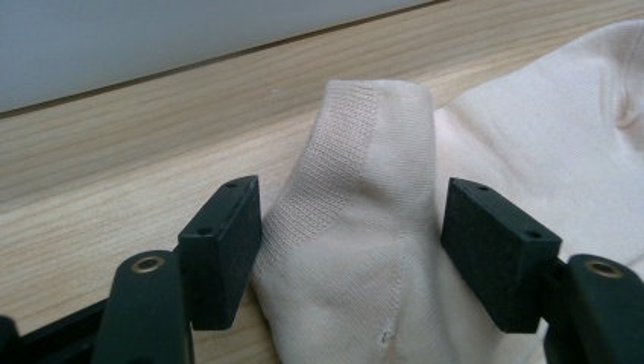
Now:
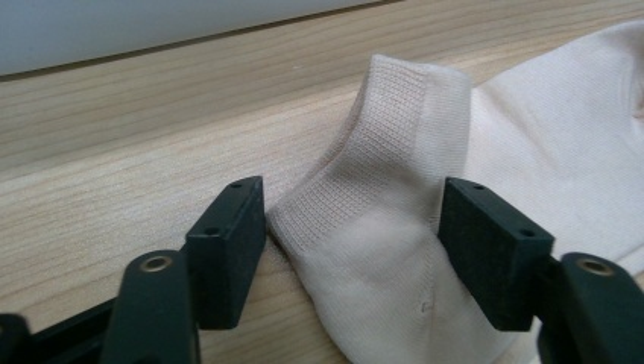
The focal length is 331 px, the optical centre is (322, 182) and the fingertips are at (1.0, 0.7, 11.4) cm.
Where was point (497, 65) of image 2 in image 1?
[481, 77]
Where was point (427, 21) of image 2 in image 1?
[409, 37]
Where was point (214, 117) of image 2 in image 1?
[192, 145]
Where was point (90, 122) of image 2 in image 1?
[70, 156]
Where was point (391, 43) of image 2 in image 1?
[371, 61]
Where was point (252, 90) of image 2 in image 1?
[231, 116]
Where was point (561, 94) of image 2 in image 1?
[530, 109]
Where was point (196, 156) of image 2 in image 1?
[173, 186]
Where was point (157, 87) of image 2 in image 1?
[137, 118]
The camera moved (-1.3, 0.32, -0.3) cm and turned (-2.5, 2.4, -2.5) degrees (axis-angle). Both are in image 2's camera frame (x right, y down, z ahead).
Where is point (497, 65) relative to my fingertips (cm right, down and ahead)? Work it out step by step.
Match in image 1: (481, 77)
Lens distortion: small
Corrected for the turn = (481, 77) rotated by (2.5, -2.4, 2.5) degrees = (471, 70)
Parallax in x = 471 - 497 = -26 px
Pixels from centre = 471 - 322 = 149 px
Depth = (focal length * move right - pixels from centre * move ahead) / parallax = (331 * (-1.3) - 149 * (-0.3)) / (-26) = (-430.3 - (-44.7)) / (-26) = -385.6 / (-26) = 14.8 cm
Right of the camera = (x - centre x) * depth / focal length = (497 - 322) * 14.8 / 331 = 7.8 cm
Down from the camera = (y - centre y) * depth / focal length = (65 - 182) * 14.8 / 331 = -5.2 cm
Offset = (right, down, depth) - fingertips = (7.8, -5.2, 14.8) - (1.0, 0.7, 11.4) = (6.8, -5.9, 3.4) cm
Between the fingers? no
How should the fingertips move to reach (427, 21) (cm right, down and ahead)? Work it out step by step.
Match in image 1: (409, 37)
Lens distortion: small
Corrected for the turn = (409, 37) rotated by (2.5, -2.4, 2.5) degrees = (403, 25)
Parallax in x = 403 - 427 = -24 px
Pixels from centre = 403 - 322 = 81 px
Depth = (focal length * move right - pixels from centre * move ahead) / parallax = (331 * (-1.3) - 81 * (-0.3)) / (-24) = (-430.3 - (-24.3)) / (-24) = -406 / (-24) = 16.9 cm
Right of the camera = (x - centre x) * depth / focal length = (427 - 322) * 16.9 / 331 = 5.4 cm
Down from the camera = (y - centre y) * depth / focal length = (21 - 182) * 16.9 / 331 = -8.2 cm
Offset = (right, down, depth) - fingertips = (5.4, -8.2, 16.9) - (1.0, 0.7, 11.4) = (4.4, -8.9, 5.5) cm
Between the fingers? no
